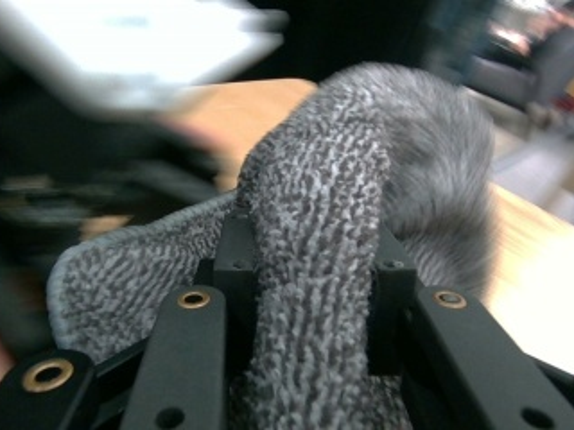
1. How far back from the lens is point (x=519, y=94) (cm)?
280.0cm.
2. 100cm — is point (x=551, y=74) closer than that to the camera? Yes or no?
No.
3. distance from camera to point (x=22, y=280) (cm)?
8.9cm.
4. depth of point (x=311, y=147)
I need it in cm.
8.4cm.
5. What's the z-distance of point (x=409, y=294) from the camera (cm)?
7.6cm.
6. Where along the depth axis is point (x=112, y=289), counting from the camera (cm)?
8.2cm.
